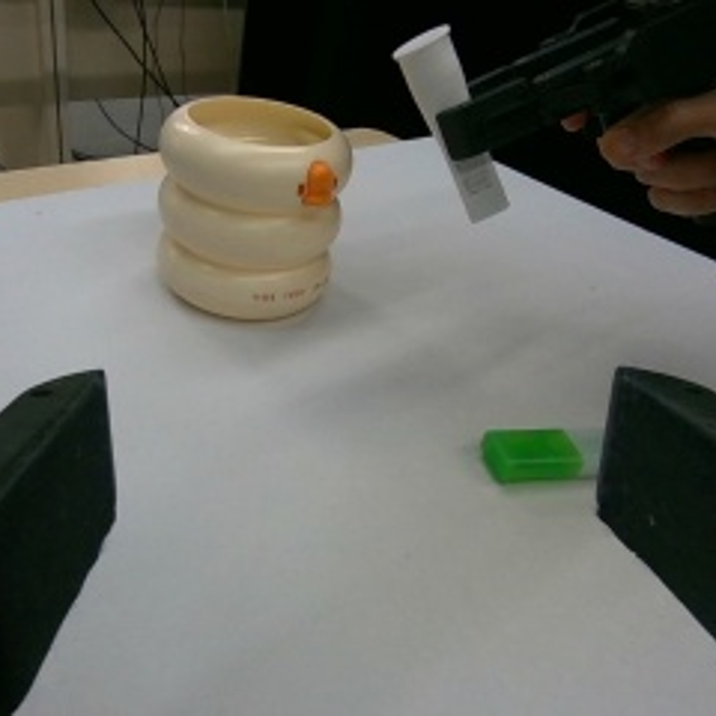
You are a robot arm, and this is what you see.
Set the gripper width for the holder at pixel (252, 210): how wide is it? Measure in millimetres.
roughly 95 millimetres
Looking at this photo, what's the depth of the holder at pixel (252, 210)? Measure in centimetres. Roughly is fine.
roughly 32 centimetres
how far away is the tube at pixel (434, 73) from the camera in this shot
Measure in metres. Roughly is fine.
roughly 0.28 metres
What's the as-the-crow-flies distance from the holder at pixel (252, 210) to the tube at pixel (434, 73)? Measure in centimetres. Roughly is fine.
roughly 10 centimetres
